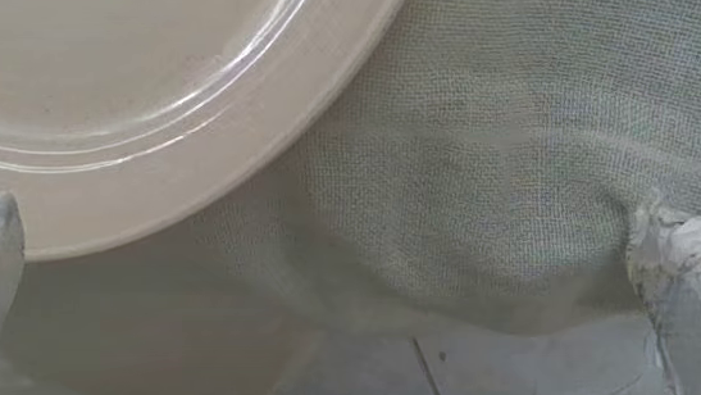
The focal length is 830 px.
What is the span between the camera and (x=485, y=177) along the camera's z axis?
6.62 inches

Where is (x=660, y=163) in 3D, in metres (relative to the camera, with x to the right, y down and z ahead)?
(0.059, -0.006, 0.164)

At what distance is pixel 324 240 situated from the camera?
17.5 cm

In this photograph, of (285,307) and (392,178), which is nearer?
(392,178)

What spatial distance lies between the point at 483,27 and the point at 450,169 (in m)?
0.03

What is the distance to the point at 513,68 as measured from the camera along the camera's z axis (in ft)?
0.53

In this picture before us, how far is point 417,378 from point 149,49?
0.52m

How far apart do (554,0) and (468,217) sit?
4.4cm

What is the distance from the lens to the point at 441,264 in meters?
0.18

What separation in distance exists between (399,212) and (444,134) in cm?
1.8

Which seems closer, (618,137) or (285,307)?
(618,137)

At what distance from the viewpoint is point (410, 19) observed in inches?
6.09

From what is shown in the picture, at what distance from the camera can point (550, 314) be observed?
18.3cm

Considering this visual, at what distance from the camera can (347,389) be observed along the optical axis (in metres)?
0.67

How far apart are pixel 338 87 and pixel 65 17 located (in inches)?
2.52

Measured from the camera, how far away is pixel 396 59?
0.514 feet

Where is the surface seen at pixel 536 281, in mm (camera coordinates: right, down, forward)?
(39, 18, 178)

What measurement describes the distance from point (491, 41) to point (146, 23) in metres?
0.07

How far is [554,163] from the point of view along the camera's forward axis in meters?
0.17

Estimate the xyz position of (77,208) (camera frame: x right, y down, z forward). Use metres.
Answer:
(-0.059, 0.002, 0.172)
